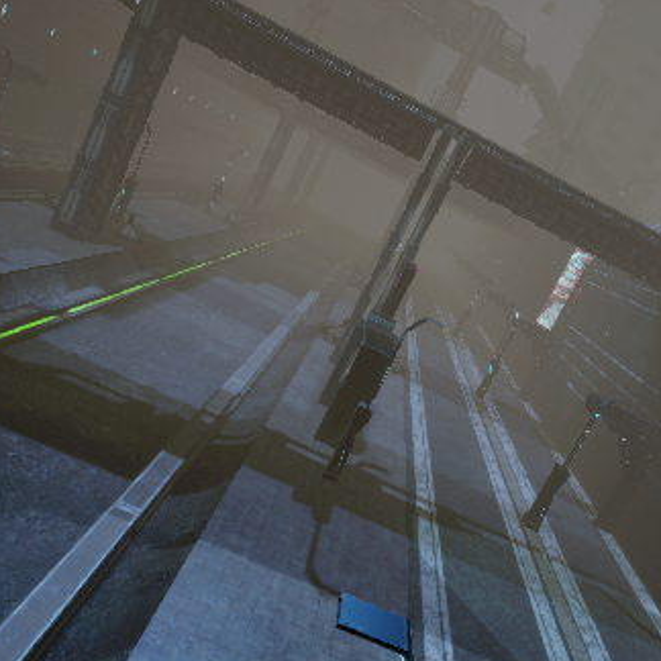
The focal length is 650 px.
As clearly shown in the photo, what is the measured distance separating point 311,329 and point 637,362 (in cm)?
1805

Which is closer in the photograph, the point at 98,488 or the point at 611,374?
the point at 98,488

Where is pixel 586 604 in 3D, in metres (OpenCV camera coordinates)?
(7.86, 8.40, 18.83)

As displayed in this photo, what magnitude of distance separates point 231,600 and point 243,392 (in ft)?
42.3

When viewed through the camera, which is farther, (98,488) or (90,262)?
(90,262)

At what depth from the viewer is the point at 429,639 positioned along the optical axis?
46.8 feet

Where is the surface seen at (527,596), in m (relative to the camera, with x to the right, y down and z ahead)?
(5.66, 7.60, 17.83)

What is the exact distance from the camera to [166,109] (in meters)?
71.3

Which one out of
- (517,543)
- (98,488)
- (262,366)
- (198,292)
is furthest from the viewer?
(198,292)

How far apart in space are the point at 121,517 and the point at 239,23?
2116cm

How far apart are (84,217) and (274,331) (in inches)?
408

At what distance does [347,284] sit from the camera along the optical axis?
5424 cm

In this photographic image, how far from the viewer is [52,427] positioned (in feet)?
60.4

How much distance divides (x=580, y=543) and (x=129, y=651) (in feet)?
57.7

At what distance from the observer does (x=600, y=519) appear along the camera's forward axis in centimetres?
2566

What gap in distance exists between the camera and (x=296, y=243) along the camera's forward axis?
232ft

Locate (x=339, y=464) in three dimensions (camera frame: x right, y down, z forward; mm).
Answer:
(394, 3921, 19249)

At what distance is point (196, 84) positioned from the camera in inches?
2985

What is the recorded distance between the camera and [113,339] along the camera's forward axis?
1007 inches

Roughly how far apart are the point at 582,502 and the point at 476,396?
10.8 metres

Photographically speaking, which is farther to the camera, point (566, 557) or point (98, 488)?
point (566, 557)

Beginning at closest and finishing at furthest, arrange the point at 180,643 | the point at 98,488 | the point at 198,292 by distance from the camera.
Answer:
the point at 180,643, the point at 98,488, the point at 198,292

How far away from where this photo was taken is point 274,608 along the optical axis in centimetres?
1327
